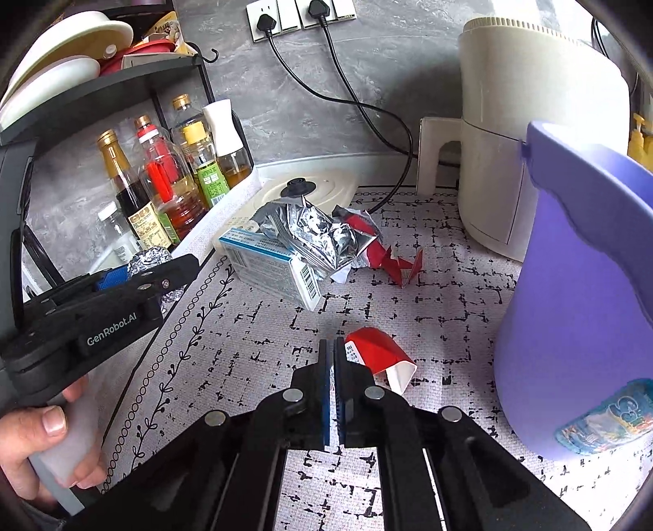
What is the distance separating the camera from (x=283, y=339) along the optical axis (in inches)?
8.53

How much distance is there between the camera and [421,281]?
23.4 cm

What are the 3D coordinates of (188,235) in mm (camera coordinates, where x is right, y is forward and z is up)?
(-201, 324, 66)

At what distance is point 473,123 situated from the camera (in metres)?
0.18

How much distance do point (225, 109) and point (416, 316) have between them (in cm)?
42.1

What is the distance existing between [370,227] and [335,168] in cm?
24.4

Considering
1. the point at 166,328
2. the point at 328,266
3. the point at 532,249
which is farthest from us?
the point at 166,328

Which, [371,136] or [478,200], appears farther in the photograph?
[371,136]

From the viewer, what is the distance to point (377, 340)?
0.17 m

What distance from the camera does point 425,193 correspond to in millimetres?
312

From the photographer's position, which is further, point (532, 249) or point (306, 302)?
point (306, 302)

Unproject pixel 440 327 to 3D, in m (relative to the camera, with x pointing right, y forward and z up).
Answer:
(0.097, 0.194, -0.040)

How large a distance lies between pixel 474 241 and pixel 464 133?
0.419 feet

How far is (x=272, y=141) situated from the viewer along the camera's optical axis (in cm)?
42.0

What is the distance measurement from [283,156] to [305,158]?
0.04 meters

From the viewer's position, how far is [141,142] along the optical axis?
0.834 feet

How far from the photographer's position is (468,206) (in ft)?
0.80

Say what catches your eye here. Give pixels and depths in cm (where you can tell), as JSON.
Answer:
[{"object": "red scrap", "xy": [396, 262], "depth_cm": 24.7}, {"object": "purple bin", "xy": [571, 286]}]
